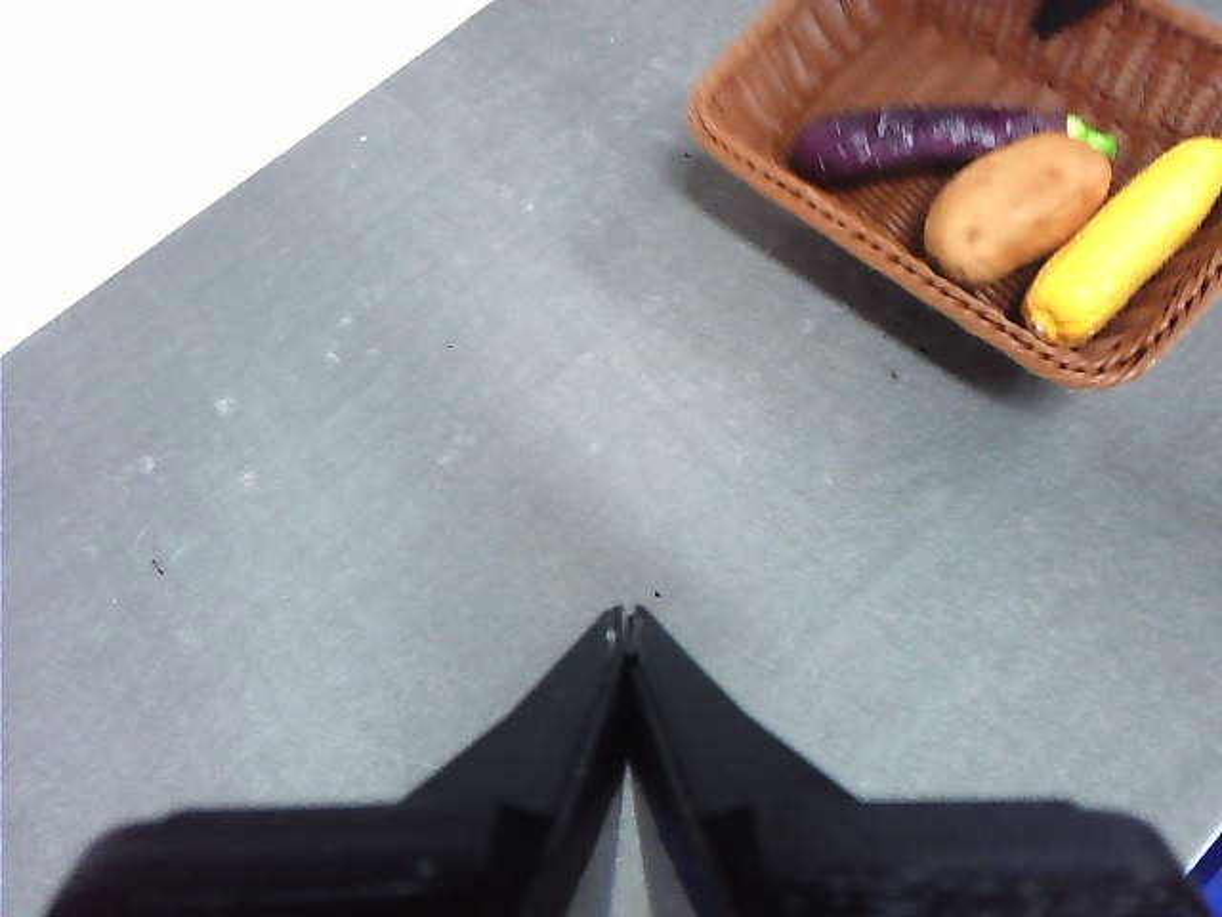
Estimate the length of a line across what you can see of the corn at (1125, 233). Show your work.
Real size ≈ 4.1 cm
Edge pixels: (1102, 210), (1158, 267)
Apparent size = √((1158 - 1102)² + (267 - 210)²) = 80 px
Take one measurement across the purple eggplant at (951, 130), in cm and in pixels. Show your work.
Real size ≈ 3.3 cm
Edge pixels: (949, 107), (954, 163)
Apparent size = √((954 - 949)² + (163 - 107)²) = 56 px
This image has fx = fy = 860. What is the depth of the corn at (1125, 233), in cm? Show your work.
Depth = focal length × real size / apparent size = 860 × 4.1 / 80 = 44.1 cm
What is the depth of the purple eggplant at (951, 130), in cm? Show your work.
Depth = focal length × real size / apparent size = 860 × 3.3 / 56 = 50.7 cm
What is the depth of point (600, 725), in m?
0.098
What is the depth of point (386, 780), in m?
0.463
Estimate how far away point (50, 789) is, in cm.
50.1
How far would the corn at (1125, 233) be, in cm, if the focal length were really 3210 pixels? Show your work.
Depth = focal length × real size / apparent size = 3210 × 4.1 / 80 = 164.5 cm
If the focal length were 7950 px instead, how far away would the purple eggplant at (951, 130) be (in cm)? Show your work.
Depth = focal length × real size / apparent size = 7950 × 3.3 / 56 = 468.5 cm
